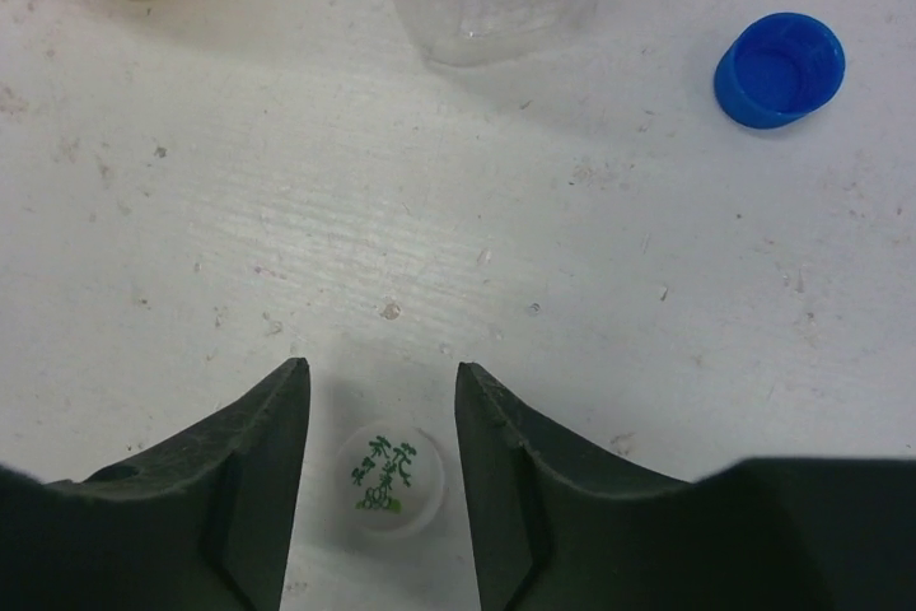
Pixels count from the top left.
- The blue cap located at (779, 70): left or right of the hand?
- Right, as far as I can tell.
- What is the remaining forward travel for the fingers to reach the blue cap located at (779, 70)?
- Around 75 mm to go.
